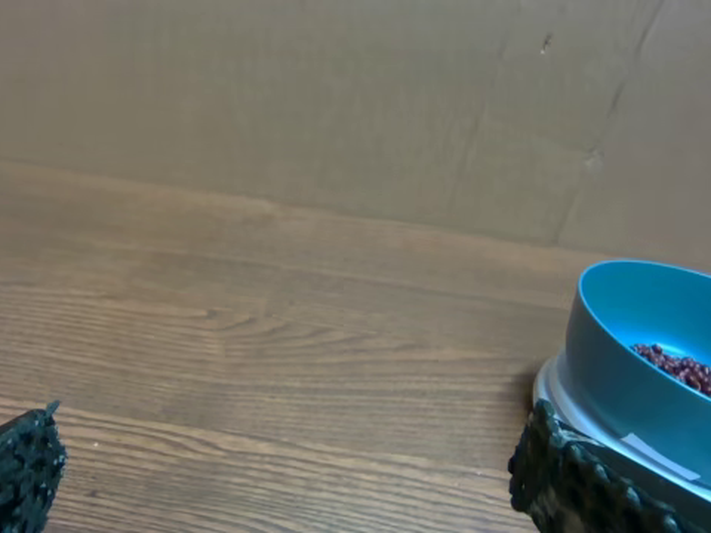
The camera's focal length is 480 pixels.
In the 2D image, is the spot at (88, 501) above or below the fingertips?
below
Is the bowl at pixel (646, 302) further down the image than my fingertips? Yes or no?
no
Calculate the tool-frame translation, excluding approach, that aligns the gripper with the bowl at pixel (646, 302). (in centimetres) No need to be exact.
right by 26 centimeters, down by 11 centimeters
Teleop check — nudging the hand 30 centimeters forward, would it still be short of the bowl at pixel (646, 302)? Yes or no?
no
